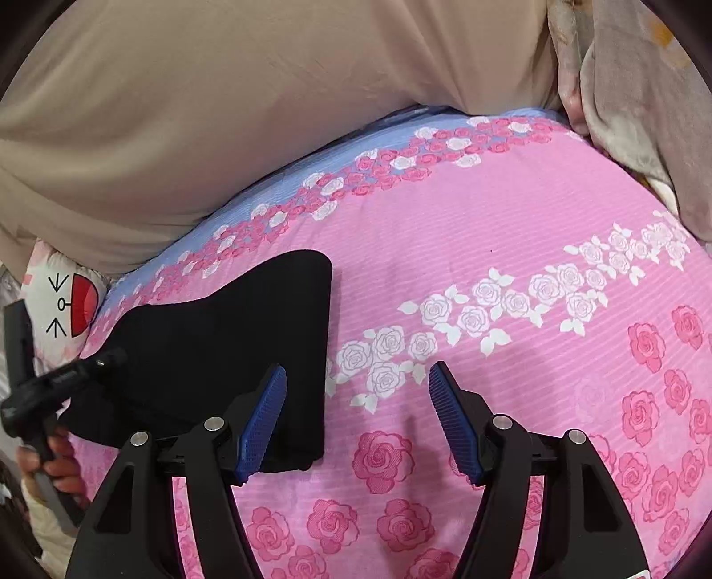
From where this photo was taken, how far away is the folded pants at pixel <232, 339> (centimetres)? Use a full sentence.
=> The z-distance from the camera to the folded pants at pixel <232, 339> is 21.4 centimetres.
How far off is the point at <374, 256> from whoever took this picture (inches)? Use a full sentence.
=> The point at <374, 256> is at a depth of 9.7 inches.
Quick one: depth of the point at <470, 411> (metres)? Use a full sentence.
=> In camera coordinates, the point at <470, 411> has a depth of 0.080 metres.
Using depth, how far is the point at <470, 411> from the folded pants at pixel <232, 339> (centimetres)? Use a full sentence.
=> The point at <470, 411> and the folded pants at pixel <232, 339> are 19.5 centimetres apart.
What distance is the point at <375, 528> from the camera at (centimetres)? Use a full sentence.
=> The range from the camera to the point at <375, 528> is 11.5 centimetres.
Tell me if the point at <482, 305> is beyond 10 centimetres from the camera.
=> Yes
